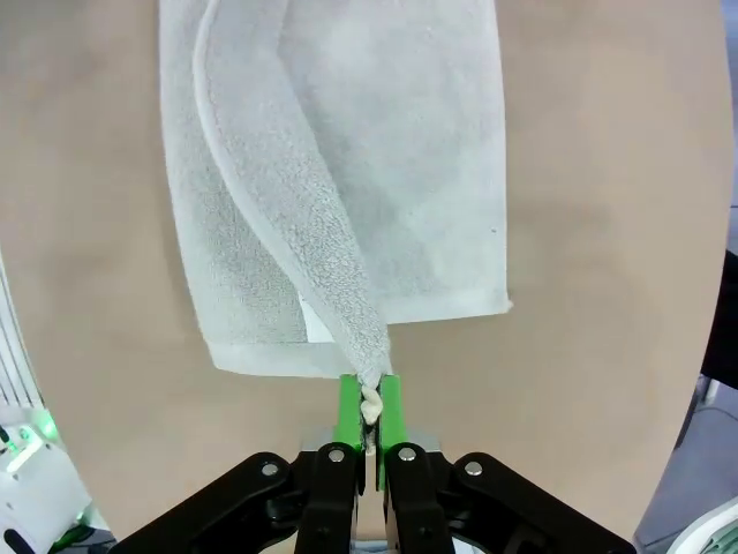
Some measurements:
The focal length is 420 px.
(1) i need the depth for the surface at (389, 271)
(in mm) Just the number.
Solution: 253
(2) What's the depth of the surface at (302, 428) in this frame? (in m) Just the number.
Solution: 0.287
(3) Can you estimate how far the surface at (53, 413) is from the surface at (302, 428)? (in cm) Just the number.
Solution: 23.1
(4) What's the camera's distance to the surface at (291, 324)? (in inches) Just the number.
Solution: 9.8
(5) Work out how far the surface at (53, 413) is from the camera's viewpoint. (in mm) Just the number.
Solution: 280
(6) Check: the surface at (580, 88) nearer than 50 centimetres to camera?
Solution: Yes
